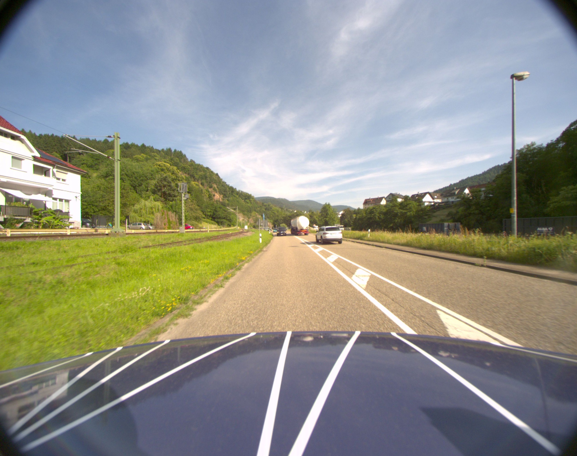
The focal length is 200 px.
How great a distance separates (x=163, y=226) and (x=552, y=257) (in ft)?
153

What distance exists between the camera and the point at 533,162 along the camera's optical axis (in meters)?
65.6

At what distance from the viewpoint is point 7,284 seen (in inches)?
173

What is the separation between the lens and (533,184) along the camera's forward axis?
219 feet

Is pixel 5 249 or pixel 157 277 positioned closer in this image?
pixel 157 277

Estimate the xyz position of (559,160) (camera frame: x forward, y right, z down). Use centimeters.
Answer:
(5878, 7842, -2023)

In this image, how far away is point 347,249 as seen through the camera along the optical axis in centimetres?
1441

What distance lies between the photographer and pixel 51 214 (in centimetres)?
2219

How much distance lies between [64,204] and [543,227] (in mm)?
55558

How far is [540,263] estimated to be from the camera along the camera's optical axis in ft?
20.7

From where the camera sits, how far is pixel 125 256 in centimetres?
889

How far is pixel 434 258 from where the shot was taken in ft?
29.4

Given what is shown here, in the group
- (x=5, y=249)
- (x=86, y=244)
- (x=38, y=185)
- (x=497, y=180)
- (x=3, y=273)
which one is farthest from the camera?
(x=497, y=180)

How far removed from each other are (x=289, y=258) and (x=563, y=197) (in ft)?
268

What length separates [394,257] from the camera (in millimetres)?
10087

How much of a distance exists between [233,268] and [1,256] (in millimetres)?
8754

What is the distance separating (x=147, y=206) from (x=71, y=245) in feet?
163

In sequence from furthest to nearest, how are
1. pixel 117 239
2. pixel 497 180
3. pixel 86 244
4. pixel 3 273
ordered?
pixel 497 180 > pixel 117 239 > pixel 86 244 > pixel 3 273

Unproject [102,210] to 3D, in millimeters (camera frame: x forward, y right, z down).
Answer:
(49025, -45178, -4845)

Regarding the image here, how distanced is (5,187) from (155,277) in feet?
96.9

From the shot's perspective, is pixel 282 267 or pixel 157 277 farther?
pixel 282 267

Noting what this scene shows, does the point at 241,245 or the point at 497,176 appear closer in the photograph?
the point at 241,245

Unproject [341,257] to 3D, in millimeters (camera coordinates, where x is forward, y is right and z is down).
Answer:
(11116, 2835, 1476)
